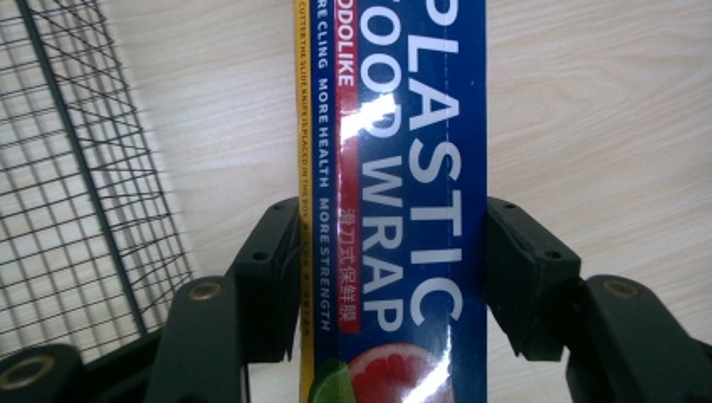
<question>Give a pixel on a plastic wrap box, and its distance along the optical axis in mm. Answer missing if you can't see it.</question>
<answer>[395, 193], 86 mm</answer>
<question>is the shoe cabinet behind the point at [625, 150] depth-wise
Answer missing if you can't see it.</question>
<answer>missing</answer>
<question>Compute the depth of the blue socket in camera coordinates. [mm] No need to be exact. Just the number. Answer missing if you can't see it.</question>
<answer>missing</answer>
